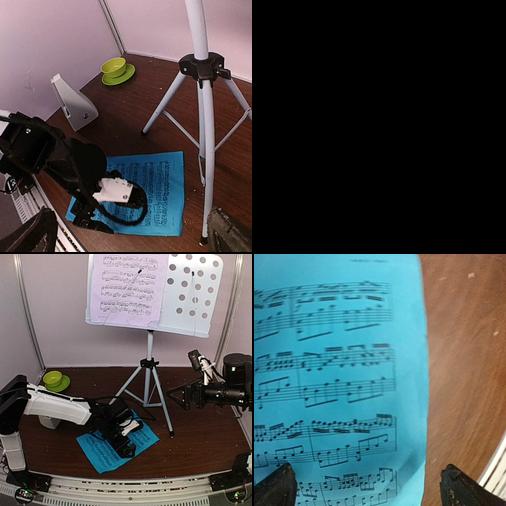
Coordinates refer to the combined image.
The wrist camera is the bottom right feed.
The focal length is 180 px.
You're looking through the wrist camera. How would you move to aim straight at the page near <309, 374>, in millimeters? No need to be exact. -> 32 mm to the left and 54 mm up.
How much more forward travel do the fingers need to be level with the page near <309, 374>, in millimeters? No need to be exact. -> 23 mm.
